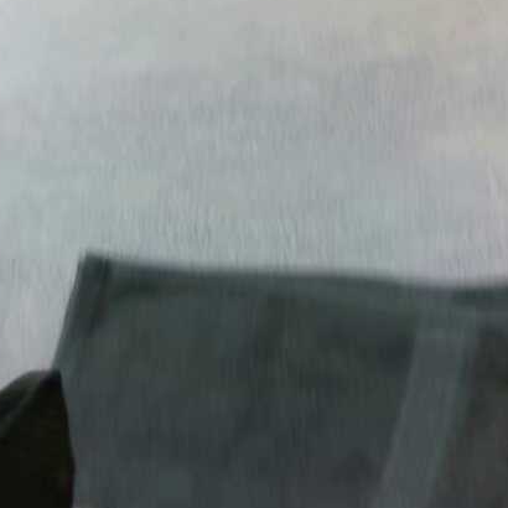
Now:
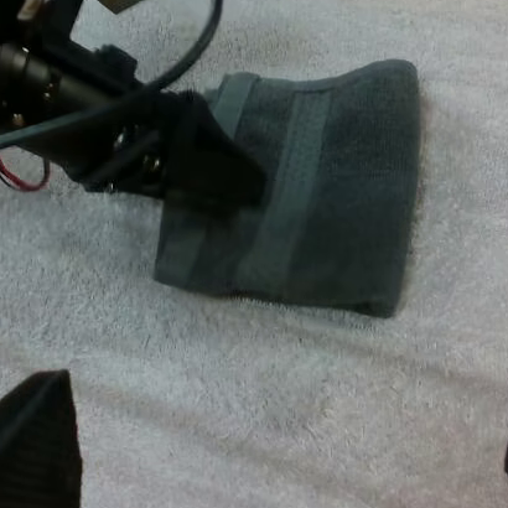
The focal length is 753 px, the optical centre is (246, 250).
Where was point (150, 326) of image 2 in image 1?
out of view
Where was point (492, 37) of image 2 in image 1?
out of view
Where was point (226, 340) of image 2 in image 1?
out of view
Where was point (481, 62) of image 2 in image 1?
out of view
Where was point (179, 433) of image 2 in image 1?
out of view
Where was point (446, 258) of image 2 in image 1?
out of view
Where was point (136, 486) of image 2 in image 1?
out of view
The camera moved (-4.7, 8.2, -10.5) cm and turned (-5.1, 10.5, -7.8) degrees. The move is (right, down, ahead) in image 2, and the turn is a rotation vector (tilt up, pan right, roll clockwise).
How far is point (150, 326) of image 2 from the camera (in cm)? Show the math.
Match in image 1: out of view, so can't triangulate
Depth by eye ≈ 45.8 cm
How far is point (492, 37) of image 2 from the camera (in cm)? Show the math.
Match in image 1: out of view, so can't triangulate
Depth by eye ≈ 47.7 cm
